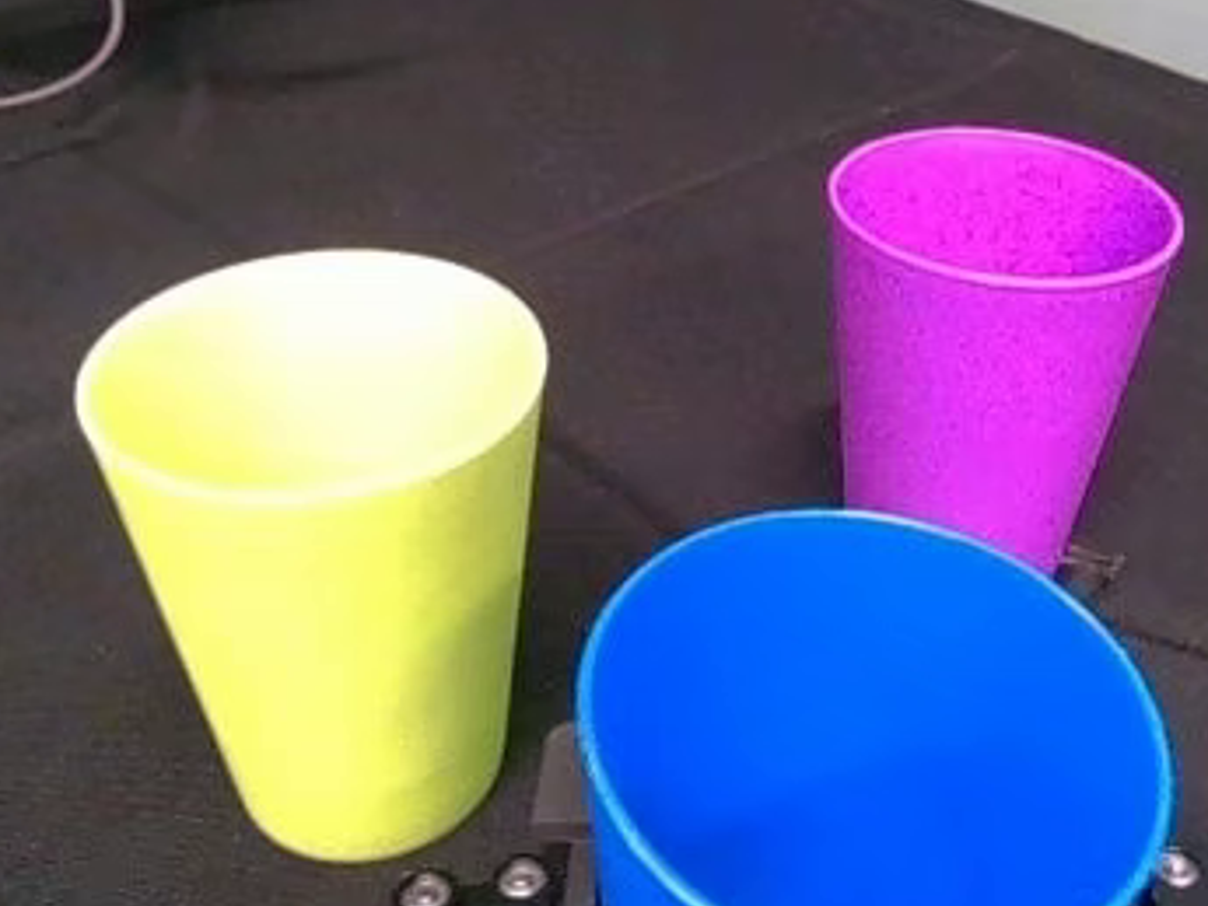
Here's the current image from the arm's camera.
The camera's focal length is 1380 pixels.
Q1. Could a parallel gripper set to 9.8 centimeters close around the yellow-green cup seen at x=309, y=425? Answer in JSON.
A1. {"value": true}

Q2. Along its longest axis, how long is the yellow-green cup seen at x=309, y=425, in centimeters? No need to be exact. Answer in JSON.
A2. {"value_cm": 9}

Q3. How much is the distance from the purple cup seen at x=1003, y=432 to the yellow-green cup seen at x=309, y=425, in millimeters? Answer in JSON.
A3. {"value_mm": 117}

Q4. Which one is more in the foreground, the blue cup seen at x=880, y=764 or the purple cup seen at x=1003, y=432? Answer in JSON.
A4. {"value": "blue cup"}

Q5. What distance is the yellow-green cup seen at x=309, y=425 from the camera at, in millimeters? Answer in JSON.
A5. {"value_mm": 223}

